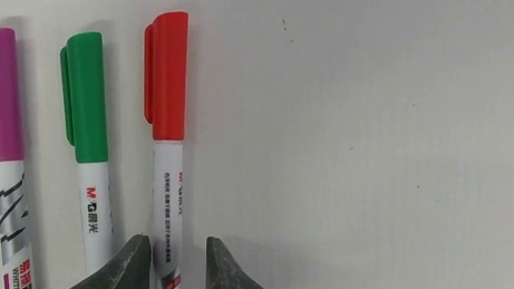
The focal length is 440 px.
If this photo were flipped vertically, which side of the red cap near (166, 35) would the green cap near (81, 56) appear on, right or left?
left

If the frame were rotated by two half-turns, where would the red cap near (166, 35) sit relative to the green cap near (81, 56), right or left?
right

